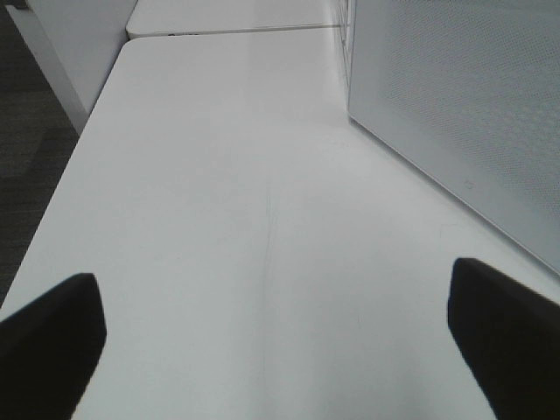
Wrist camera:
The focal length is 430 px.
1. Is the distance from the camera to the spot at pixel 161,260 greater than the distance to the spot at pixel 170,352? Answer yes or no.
yes
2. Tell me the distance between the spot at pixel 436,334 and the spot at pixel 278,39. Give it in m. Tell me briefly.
I get 0.509 m.
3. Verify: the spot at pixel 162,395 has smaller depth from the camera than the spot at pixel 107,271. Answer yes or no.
yes
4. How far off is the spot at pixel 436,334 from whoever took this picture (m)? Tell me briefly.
Roughly 0.366 m from the viewpoint.
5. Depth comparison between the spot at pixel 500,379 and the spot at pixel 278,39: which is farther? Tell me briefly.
I'd go with the spot at pixel 278,39.
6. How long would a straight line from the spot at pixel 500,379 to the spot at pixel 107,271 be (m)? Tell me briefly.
approx 0.402 m
